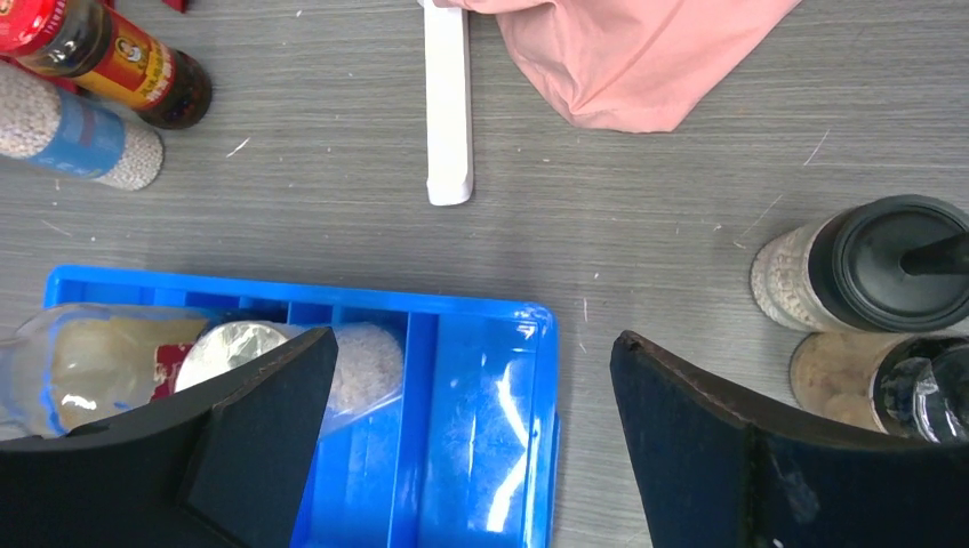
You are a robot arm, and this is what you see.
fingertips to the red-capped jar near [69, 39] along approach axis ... 23.0cm.
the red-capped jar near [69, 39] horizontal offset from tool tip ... Left: 25.1cm.
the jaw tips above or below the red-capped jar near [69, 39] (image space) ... Below.
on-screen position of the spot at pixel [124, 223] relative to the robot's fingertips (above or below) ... Above.
